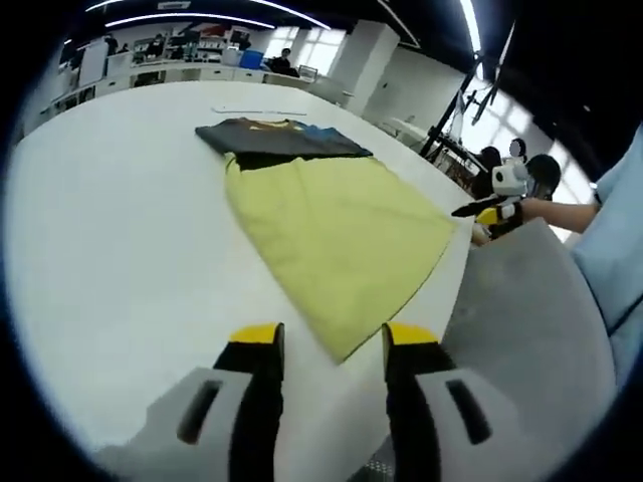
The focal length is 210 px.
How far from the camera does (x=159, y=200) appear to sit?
0.156 metres

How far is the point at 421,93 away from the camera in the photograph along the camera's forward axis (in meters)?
3.706

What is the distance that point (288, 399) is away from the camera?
96 millimetres

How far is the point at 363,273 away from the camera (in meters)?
0.192

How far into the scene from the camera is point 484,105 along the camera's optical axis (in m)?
1.101

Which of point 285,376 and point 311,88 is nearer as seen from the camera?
point 285,376

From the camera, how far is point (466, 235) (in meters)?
0.382

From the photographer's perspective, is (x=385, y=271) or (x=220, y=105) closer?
(x=385, y=271)

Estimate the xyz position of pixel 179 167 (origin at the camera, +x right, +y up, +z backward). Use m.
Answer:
(-0.186, 0.084, -0.199)

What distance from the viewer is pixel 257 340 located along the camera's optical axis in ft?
0.288

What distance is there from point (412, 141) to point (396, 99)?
289.1 cm

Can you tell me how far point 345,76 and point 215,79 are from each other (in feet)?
9.419

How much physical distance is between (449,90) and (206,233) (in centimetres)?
526.8

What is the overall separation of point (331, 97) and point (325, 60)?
3.086 m

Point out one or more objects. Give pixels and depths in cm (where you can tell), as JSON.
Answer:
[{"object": "yellow cloth", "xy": [337, 236], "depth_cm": 21.5}, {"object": "thin pale strip", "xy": [255, 110], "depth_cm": 44.8}, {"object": "white table", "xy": [111, 231]}, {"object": "folded dark garment", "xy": [276, 139], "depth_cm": 32.6}]

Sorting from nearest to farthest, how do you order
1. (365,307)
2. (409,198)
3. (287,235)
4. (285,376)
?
1. (285,376)
2. (365,307)
3. (287,235)
4. (409,198)

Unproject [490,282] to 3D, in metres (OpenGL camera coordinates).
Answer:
(0.225, -0.066, -0.231)

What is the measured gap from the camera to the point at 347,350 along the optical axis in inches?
5.28
